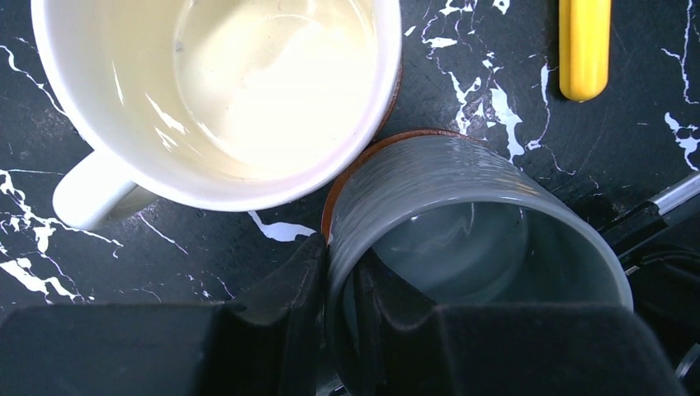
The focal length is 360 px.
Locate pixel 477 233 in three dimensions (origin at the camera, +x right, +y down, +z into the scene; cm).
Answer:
(6.6, 1.6, 17.6)

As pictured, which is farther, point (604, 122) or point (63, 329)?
point (604, 122)

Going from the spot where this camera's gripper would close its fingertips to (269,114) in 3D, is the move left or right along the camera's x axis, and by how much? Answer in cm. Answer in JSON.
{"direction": "left", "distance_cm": 3.4}

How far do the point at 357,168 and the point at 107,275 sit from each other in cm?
16.6

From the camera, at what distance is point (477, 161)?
130 millimetres

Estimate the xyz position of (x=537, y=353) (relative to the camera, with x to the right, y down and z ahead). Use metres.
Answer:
(0.017, 0.014, 0.031)

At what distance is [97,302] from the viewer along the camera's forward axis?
0.220 meters

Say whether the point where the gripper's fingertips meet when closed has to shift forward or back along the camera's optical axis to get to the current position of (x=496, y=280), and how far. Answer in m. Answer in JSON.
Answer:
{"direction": "forward", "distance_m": 0.023}

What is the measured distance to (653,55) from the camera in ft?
0.566

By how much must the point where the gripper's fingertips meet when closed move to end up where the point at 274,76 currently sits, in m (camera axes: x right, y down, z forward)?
(-0.031, -0.078, 0.022)

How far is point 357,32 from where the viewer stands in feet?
0.539

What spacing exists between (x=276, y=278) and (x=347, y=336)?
41 millimetres

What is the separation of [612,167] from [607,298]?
106 millimetres

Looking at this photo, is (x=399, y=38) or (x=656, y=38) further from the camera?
(x=656, y=38)

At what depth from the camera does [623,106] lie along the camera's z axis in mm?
179

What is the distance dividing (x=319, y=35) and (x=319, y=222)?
0.315 ft

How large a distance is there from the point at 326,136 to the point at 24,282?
0.210 m

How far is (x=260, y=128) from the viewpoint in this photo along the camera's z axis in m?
0.177

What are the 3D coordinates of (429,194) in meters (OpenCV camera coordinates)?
(0.025, -0.002, 0.105)

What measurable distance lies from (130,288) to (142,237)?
3.6 centimetres

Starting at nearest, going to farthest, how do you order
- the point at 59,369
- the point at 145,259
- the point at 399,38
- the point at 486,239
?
the point at 59,369 < the point at 399,38 < the point at 486,239 < the point at 145,259

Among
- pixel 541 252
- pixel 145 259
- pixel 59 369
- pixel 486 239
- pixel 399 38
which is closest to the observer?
pixel 59 369

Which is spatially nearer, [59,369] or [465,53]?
[59,369]

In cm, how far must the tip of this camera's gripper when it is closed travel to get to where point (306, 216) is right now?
5.5

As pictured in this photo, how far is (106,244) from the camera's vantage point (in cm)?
20.9

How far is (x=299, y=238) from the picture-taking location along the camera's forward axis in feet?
0.671

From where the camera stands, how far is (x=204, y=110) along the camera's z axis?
0.553 ft
